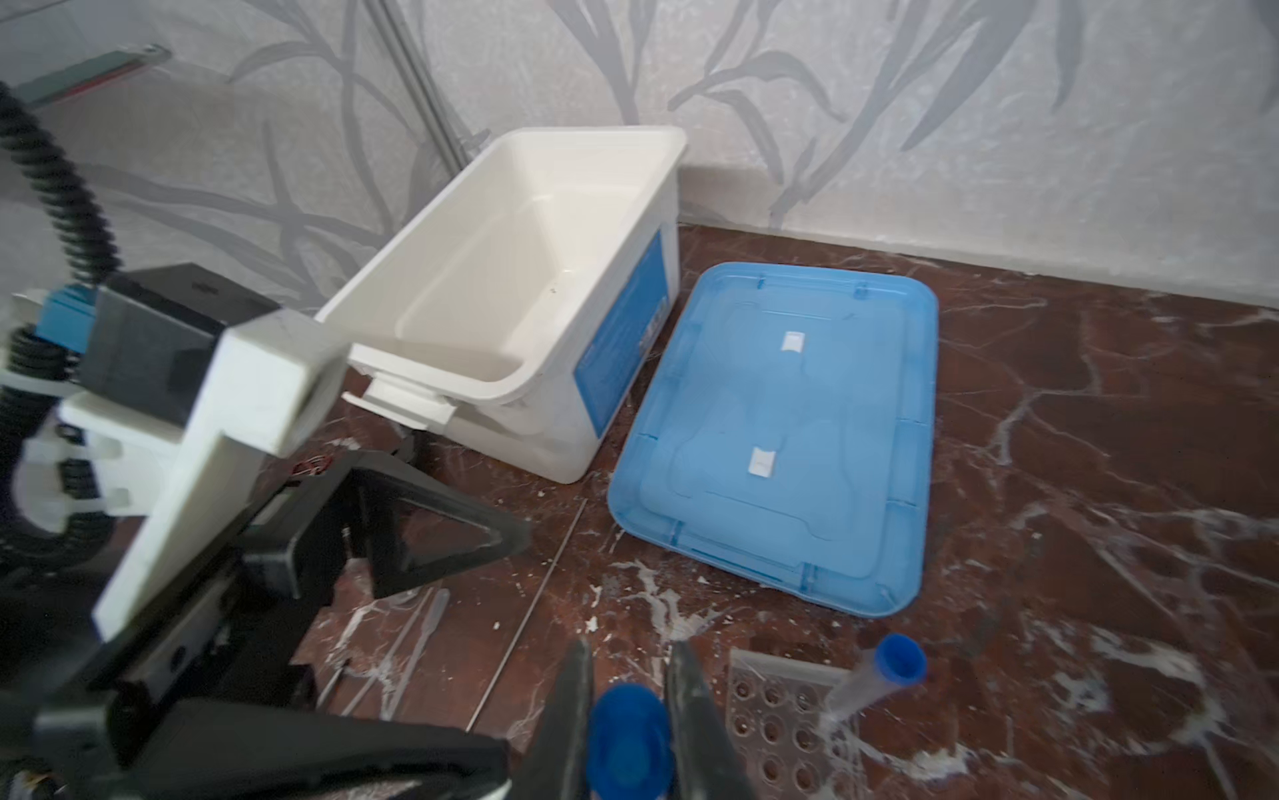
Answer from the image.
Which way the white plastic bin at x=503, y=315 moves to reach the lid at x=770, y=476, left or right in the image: right.
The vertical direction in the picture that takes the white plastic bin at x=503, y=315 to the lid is down.
